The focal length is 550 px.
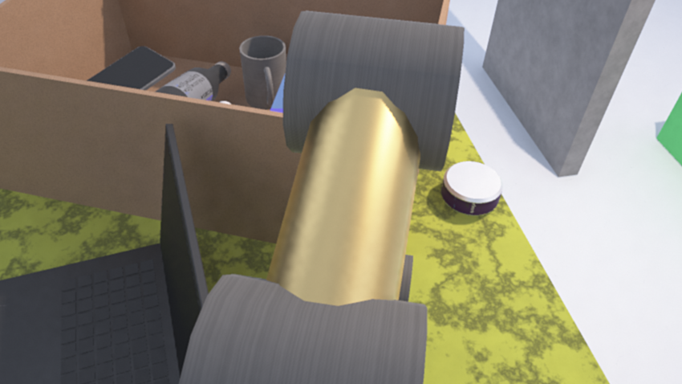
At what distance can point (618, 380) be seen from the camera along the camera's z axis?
5.146ft

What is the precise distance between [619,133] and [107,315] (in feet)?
7.430

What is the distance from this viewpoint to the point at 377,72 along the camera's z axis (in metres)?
0.289

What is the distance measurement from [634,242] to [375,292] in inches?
77.40

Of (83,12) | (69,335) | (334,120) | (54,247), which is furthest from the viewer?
(83,12)

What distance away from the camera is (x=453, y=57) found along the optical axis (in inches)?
11.34

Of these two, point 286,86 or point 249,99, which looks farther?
point 249,99

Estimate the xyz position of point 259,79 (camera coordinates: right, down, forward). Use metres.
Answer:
(-0.135, -0.187, 0.916)

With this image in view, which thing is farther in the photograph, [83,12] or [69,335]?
[83,12]

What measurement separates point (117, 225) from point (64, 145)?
13.0 cm

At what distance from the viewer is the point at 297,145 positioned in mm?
319

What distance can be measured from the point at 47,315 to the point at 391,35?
0.568 metres

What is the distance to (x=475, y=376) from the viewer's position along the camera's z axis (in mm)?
626

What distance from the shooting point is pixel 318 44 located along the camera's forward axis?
11.62 inches

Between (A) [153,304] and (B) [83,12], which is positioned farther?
(B) [83,12]

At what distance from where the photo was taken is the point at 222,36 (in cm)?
101.3

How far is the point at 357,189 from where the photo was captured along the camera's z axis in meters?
0.260

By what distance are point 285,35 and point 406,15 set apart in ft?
0.721

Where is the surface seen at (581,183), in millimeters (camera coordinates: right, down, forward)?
(921, -32, 2131)

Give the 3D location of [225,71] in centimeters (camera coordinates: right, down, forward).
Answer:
(-19.9, -20.7, 94.9)

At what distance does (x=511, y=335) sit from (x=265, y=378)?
520 mm

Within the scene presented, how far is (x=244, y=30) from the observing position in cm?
99.4

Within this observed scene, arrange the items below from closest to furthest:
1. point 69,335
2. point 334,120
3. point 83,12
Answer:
1. point 334,120
2. point 69,335
3. point 83,12
